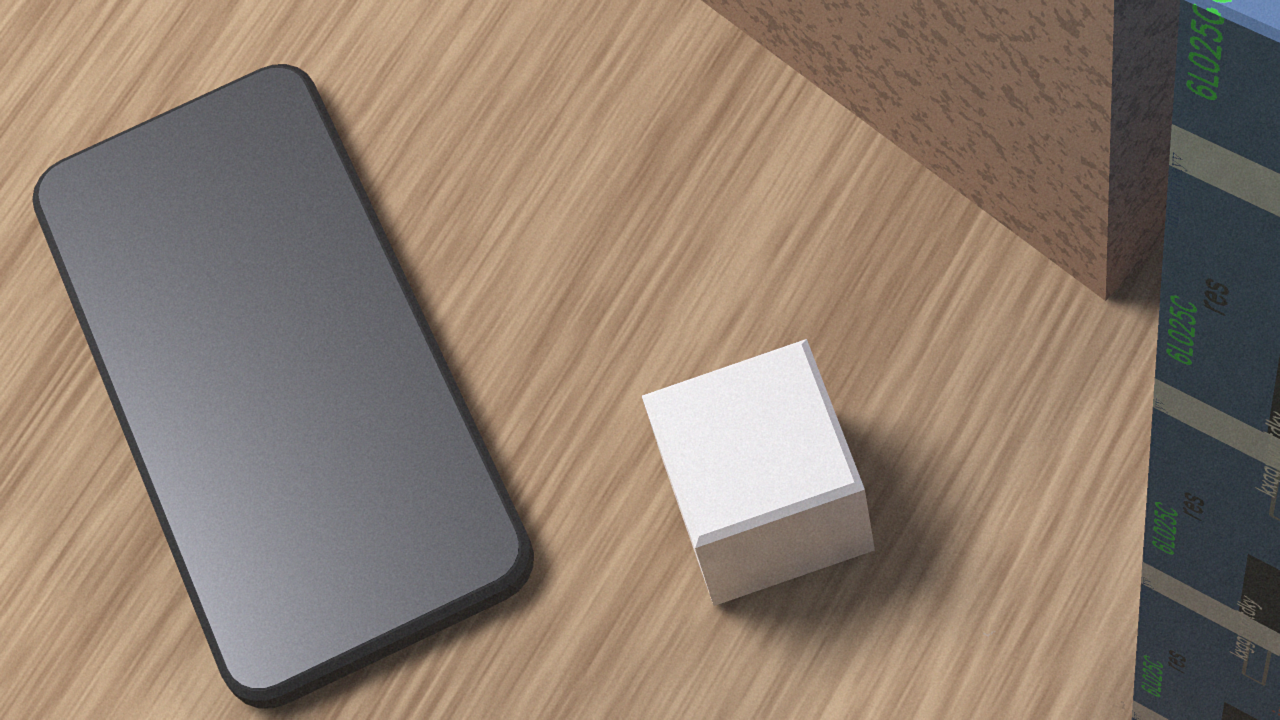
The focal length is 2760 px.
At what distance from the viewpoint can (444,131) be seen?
61.5 cm

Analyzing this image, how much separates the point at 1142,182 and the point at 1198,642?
0.146m

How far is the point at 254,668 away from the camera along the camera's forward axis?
0.556 m

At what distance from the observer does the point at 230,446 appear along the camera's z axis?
57.9 centimetres

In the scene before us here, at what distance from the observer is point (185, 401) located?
1.920 ft

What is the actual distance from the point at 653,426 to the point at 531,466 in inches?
1.79

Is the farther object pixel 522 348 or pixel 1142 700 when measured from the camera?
pixel 522 348

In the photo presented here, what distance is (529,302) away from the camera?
0.594 meters

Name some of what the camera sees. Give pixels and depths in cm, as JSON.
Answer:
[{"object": "phone", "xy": [279, 387], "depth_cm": 58.4}]

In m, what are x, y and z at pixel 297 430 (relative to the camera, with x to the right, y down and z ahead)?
(-0.072, 0.015, 0.579)

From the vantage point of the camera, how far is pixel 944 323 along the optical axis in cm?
57.8

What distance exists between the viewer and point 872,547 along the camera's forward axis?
1.820ft

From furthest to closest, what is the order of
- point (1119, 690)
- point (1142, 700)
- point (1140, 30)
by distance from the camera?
point (1119, 690)
point (1140, 30)
point (1142, 700)

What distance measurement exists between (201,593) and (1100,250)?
0.196 metres

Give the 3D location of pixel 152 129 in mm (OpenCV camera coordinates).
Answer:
(-109, -51, 616)

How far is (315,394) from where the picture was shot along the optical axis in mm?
582

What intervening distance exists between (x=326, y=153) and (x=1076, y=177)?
16.9 cm
